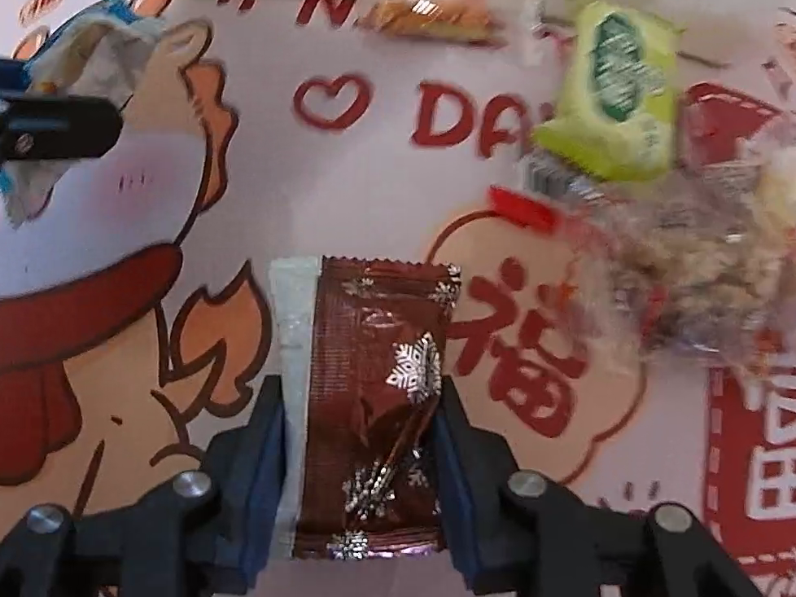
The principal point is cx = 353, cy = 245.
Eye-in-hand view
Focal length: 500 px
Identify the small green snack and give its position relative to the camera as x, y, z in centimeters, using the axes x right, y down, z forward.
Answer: (7.8, -4.2, 13.1)
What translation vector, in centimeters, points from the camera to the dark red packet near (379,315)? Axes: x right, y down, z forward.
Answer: (0.5, 1.2, 10.9)
